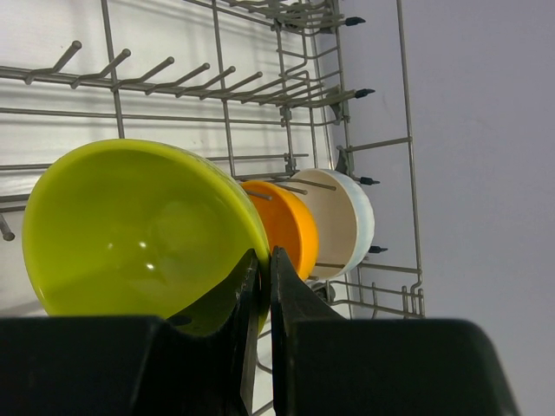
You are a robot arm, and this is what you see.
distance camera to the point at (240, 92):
35.4 cm
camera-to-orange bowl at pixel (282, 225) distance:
28.6 cm
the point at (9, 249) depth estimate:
24.5 cm
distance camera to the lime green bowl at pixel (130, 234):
18.4 cm
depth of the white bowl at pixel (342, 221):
32.5 cm
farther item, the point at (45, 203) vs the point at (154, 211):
The point at (154, 211)
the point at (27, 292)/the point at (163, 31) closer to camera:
The point at (27, 292)
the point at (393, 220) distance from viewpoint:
50.9 cm
